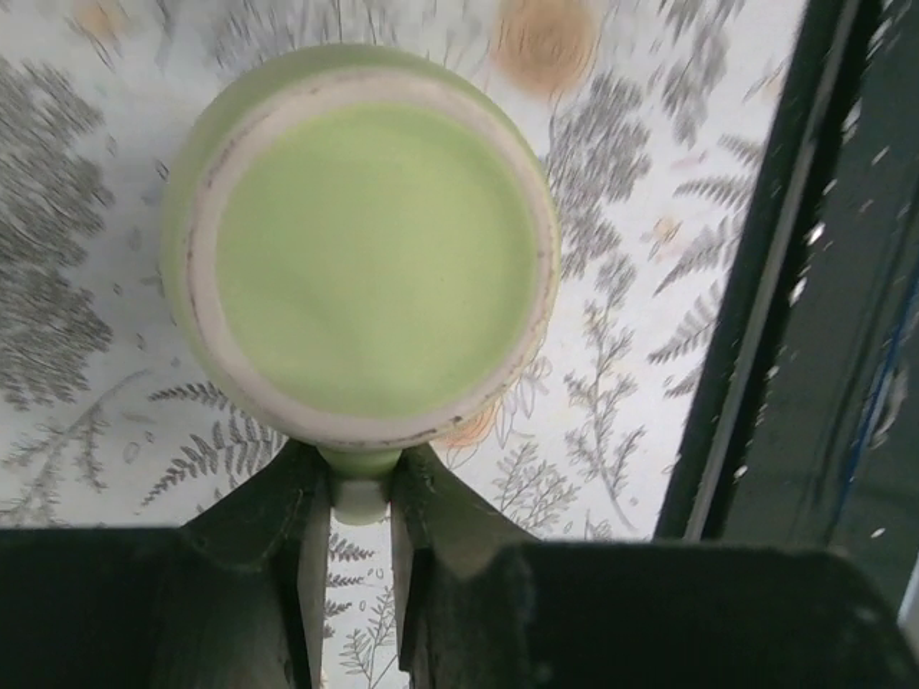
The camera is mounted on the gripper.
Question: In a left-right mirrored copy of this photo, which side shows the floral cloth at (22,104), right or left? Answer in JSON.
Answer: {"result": "right"}

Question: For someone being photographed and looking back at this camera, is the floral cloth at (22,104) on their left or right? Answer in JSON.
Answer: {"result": "right"}

